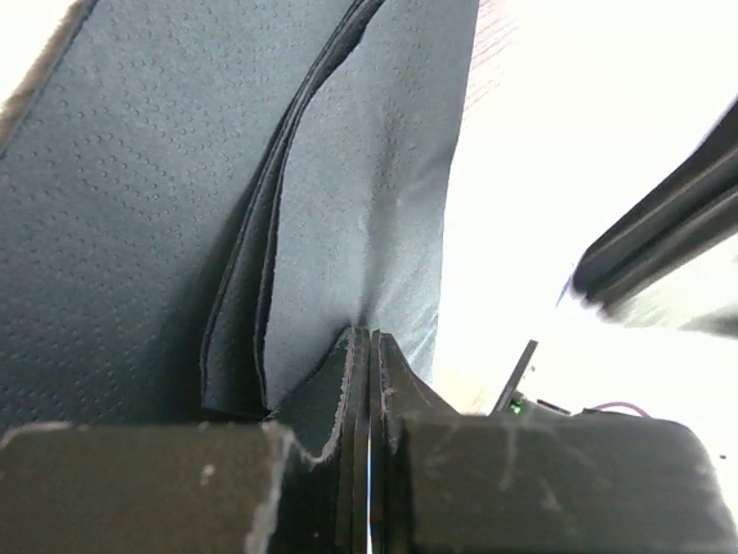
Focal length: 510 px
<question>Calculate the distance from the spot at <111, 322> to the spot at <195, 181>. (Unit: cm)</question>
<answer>2.6</answer>
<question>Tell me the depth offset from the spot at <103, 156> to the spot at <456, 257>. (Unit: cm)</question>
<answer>15.1</answer>
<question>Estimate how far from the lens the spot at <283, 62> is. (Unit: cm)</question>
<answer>9.3</answer>
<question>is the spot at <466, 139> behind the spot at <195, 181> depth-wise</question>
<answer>yep</answer>
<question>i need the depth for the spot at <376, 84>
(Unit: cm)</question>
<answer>11.8</answer>
